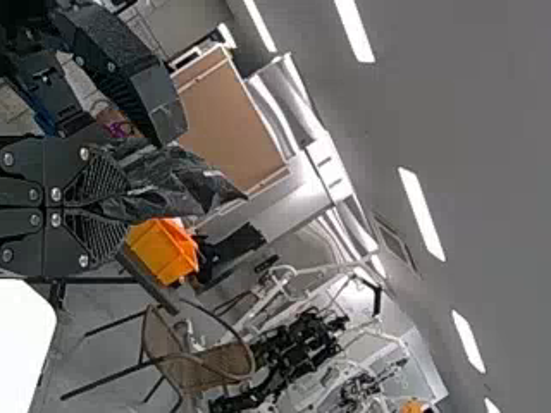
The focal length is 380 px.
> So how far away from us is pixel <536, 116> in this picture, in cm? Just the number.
206.8
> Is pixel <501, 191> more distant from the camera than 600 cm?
Nope.
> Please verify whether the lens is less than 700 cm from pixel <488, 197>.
Yep.
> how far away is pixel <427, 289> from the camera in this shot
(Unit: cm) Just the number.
547.1
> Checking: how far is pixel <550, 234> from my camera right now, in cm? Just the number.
253.1
